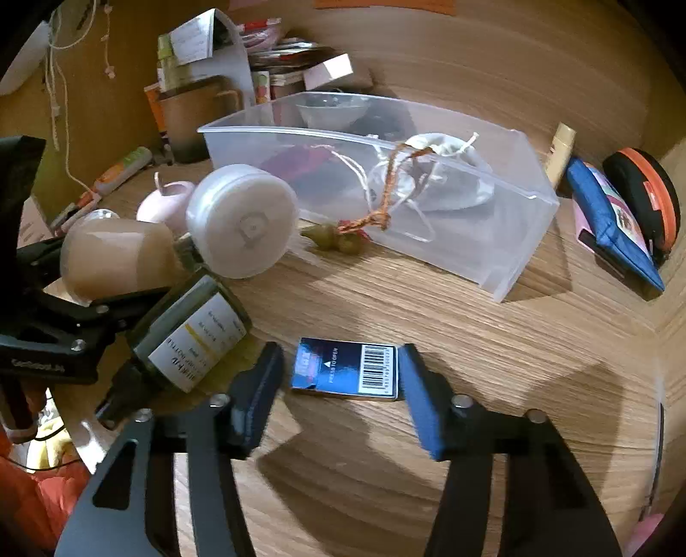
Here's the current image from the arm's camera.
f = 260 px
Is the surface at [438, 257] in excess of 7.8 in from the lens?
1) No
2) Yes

1

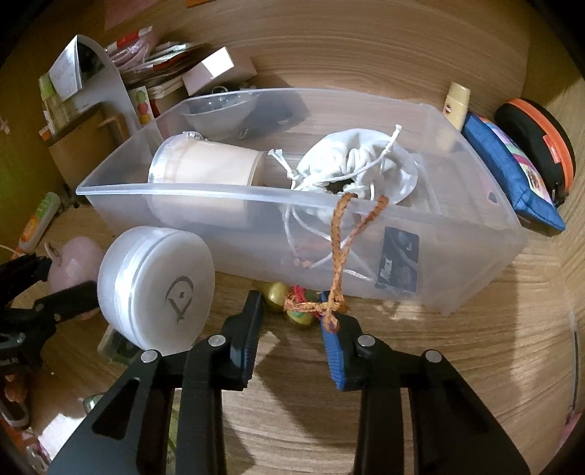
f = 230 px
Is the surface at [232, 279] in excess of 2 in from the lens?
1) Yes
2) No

1

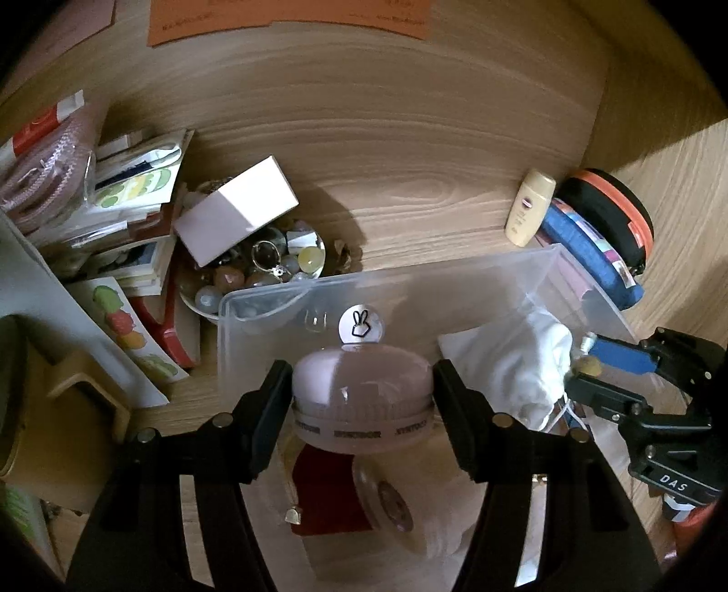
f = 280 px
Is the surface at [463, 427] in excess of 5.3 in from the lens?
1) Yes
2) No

2

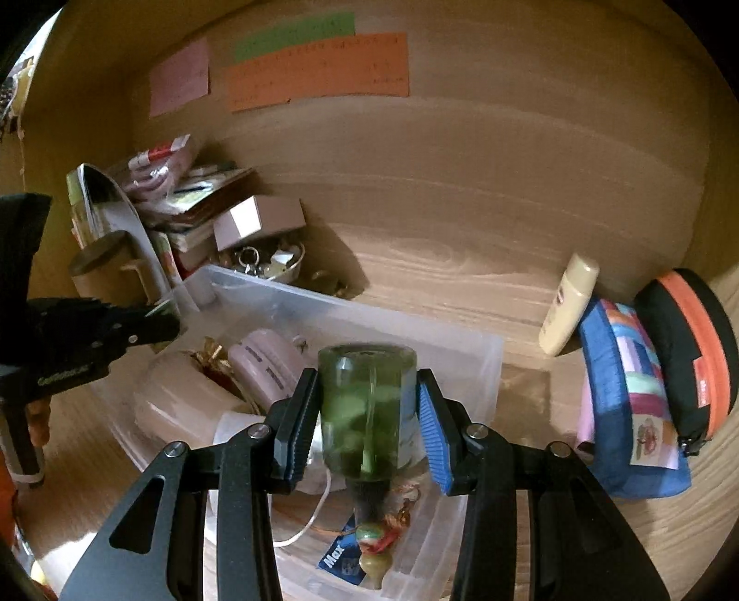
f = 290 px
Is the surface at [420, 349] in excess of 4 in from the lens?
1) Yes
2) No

1

